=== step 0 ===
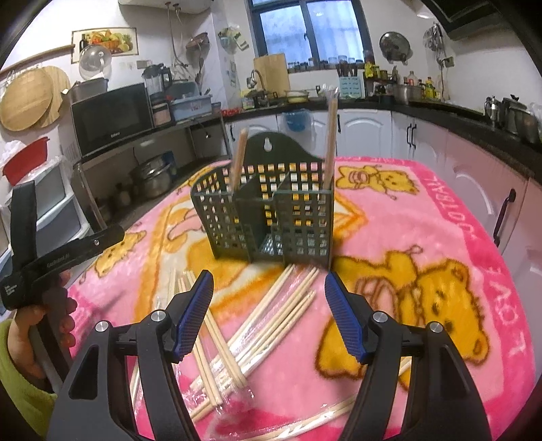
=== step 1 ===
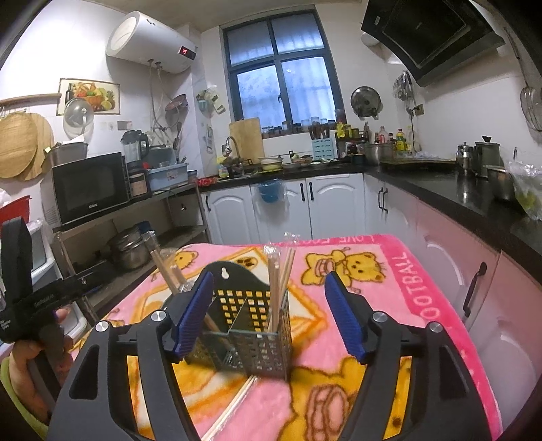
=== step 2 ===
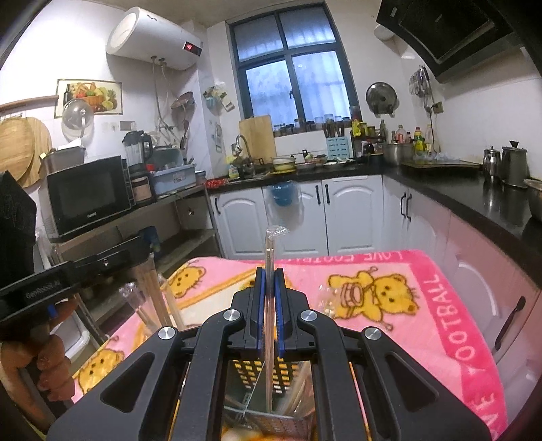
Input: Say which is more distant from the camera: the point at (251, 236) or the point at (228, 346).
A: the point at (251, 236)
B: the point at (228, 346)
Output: A
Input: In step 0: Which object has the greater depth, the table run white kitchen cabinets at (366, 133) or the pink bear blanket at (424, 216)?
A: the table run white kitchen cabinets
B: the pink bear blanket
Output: A
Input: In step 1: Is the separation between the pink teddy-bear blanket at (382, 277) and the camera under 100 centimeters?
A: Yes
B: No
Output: A
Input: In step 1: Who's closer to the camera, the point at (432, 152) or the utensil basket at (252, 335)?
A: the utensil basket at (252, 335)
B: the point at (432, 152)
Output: A
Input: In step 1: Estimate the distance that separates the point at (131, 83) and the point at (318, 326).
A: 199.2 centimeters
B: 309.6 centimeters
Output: A
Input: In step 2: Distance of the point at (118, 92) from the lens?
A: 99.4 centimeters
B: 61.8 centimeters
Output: A
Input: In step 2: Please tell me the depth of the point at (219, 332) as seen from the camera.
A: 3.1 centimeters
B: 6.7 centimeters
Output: B
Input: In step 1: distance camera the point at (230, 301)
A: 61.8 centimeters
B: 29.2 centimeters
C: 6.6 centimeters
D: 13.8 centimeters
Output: B
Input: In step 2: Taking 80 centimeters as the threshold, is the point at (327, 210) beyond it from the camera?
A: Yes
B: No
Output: A
